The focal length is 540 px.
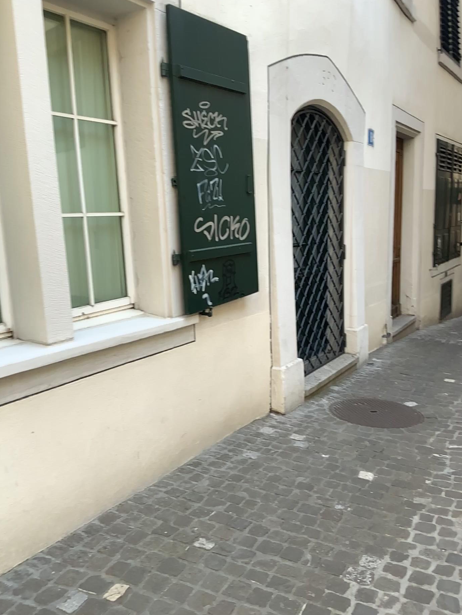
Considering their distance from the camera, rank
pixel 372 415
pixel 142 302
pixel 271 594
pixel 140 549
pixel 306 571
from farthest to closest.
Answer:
pixel 372 415 > pixel 142 302 > pixel 140 549 > pixel 306 571 > pixel 271 594

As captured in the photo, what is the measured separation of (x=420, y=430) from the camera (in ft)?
12.6

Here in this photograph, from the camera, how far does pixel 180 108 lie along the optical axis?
9.75 feet

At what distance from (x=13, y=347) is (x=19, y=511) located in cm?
71

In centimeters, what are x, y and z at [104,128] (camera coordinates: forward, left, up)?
(307, 72, 102)

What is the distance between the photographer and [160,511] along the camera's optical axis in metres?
2.70

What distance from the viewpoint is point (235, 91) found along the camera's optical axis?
3.46m

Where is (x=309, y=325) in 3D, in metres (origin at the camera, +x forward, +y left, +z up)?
(4.76, -0.69, -0.16)

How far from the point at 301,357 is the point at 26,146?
3.08 metres

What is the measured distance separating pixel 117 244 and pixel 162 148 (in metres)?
0.62

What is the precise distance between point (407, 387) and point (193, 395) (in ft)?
7.84

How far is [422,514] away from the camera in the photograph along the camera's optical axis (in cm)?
272

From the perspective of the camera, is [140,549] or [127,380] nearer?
[140,549]

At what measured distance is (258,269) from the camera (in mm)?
3927

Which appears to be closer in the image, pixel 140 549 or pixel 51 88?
pixel 140 549

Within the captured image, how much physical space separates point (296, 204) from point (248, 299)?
3.12 ft

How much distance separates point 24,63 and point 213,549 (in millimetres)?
2243

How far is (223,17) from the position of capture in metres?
3.37

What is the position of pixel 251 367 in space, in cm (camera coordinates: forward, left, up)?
(394, -15, -44)

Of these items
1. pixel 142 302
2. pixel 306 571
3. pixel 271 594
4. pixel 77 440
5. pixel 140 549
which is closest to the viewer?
pixel 271 594

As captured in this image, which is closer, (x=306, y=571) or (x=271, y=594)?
(x=271, y=594)

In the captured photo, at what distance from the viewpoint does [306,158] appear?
4.45m

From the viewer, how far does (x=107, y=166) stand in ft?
10.2
